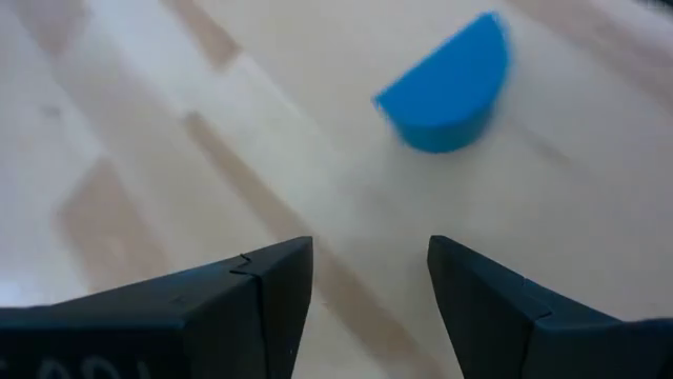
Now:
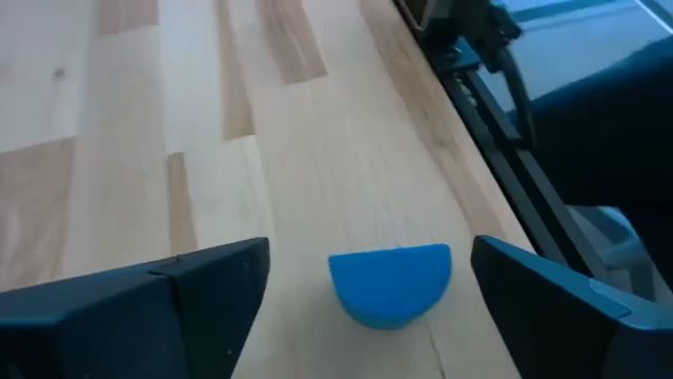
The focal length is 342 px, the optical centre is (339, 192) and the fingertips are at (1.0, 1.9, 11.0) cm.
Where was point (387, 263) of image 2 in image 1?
[436, 67]
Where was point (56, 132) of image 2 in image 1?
[85, 158]
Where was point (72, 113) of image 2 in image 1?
[86, 135]
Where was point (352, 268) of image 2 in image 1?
[403, 93]
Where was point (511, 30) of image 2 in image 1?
out of view
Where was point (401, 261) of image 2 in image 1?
[449, 57]
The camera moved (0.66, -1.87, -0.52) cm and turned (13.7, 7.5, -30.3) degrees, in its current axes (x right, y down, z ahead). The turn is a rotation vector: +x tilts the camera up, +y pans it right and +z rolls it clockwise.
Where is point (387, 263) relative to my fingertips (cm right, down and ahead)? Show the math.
In image 1: (436, 67)
Lens distortion: small
Without the rotation = (436, 67) rotated by (-13.7, -7.5, 30.3) degrees = (414, 202)
Shift in y = 202 − 263 = -61 px
Pixels from centre = 202 − 192 = 10 px
Depth = (focal length × move down − pixels from centre × move ahead) ÷ shift = (342 × (-1.87) − 10 × (-0.52)) ÷ (-61) = (-639.54 − (-5.2)) ÷ (-61) = -634.34 ÷ (-61) = 10.4 cm
Right of the camera = (x − centre x) × depth ÷ focal length = (387 − 339) × 10.4 ÷ 342 = 1.5 cm
Down from the camera = (y − centre y) × depth ÷ focal length = (263 − 192) × 10.4 ÷ 342 = 2.2 cm
Offset = (right, down, depth) − fingertips = (1.5, 2.2, 10.4) − (1.0, 1.9, 11.0) = (0.5, 0.3, -0.6) cm
Between the fingers? yes
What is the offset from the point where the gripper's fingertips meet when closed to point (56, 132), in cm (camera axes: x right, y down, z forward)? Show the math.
In image 1: (85, 158)
Lens distortion: small
Without the rotation = (85, 158) rotated by (-13.7, -7.5, 30.3) degrees = (59, 93)
Shift in y = 93 − 132 = -39 px
Pixels from centre = 93 − 192 = -99 px
Depth = (focal length × move down − pixels from centre × move ahead) ÷ shift = (342 × (-1.87) − (-99) × (-0.52)) ÷ (-39) = (-639.54 − 51.48) ÷ (-39) = -691.02 ÷ (-39) = 17.7 cm
Right of the camera ≈ -14.9 cm
Down from the camera ≈ -3.2 cm
Offset = (right, down, depth) − fingertips = (-14.9, -3.2, 17.7) − (1.0, 1.9, 11.0) = (-15.9, -5.1, 6.7) cm
Between the fingers? no
